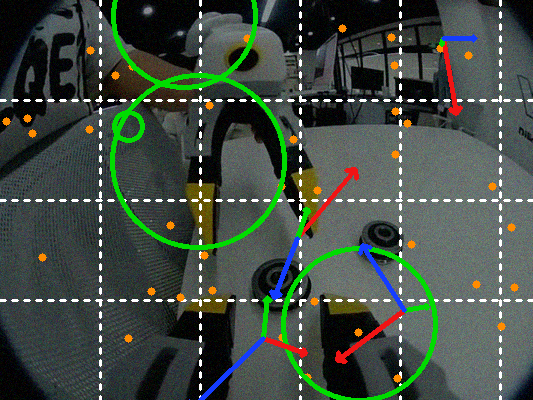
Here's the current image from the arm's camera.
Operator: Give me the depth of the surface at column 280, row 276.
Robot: approx. 0.133 m
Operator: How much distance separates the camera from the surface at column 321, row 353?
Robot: approx. 0.093 m
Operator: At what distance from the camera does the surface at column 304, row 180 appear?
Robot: approx. 0.139 m
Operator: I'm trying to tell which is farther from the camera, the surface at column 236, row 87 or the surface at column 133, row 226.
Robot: the surface at column 133, row 226
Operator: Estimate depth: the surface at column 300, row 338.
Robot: approx. 0.105 m
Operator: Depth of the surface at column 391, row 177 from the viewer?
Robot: approx. 0.265 m
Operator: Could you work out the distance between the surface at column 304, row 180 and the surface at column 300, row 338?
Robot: approx. 0.113 m
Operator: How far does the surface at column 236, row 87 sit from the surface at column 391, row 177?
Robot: approx. 0.265 m
